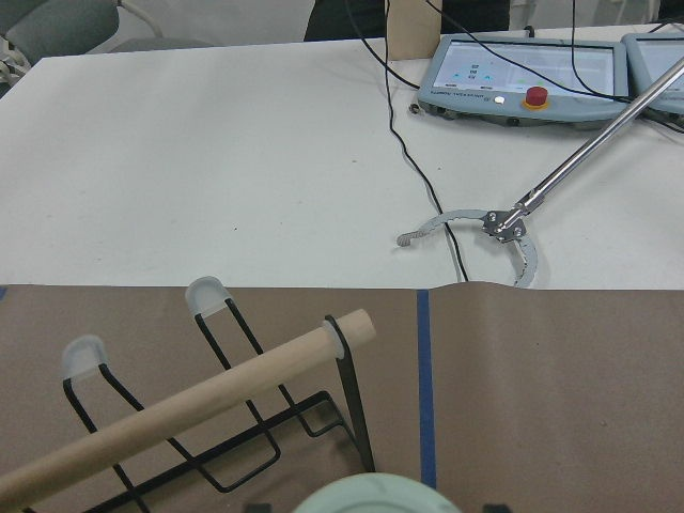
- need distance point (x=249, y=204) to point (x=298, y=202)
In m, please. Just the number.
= 0.069
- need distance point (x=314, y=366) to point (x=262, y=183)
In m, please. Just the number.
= 0.548
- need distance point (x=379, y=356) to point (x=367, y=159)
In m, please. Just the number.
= 0.404
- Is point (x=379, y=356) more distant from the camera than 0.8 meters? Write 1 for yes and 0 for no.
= 0
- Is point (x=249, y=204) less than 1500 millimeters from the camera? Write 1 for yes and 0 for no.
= 1
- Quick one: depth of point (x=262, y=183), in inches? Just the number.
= 28.2
